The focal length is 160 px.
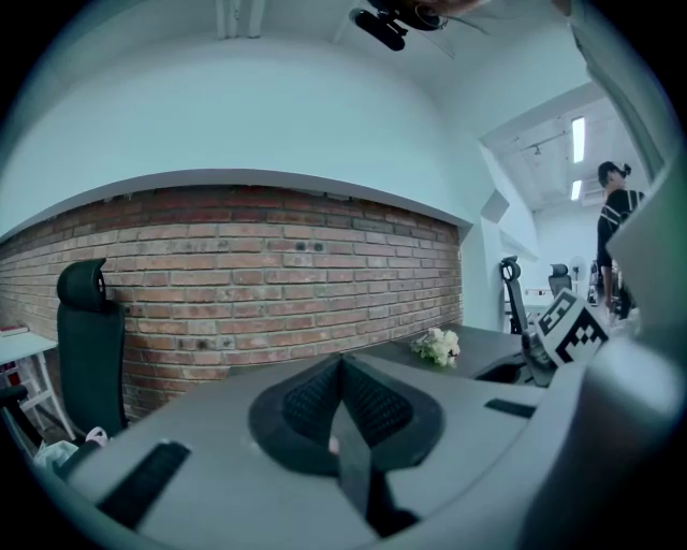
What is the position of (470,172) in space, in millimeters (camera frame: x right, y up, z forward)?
(895, 725, 854)

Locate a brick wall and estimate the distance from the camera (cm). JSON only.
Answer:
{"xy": [268, 280], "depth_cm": 55.6}

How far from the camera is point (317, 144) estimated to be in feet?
1.67

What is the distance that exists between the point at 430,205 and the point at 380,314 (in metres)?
0.60

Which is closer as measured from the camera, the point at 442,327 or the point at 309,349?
the point at 309,349

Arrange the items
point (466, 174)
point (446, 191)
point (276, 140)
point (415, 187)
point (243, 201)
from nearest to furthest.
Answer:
point (276, 140), point (243, 201), point (415, 187), point (446, 191), point (466, 174)

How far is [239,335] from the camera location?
0.50 m

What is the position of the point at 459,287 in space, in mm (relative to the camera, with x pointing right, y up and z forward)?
(823, -88, 1004)

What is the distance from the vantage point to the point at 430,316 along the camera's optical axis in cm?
86.5

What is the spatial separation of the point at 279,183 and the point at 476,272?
4.111ft

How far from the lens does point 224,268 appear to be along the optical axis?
49.6 cm

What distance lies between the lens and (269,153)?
1.448ft

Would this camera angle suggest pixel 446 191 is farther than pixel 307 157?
Yes

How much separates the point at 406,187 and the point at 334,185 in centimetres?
34.4

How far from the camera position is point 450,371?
1.346 feet

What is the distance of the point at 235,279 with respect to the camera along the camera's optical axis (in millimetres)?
510

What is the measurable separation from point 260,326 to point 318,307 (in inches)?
8.92

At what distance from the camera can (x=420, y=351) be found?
1.827 ft
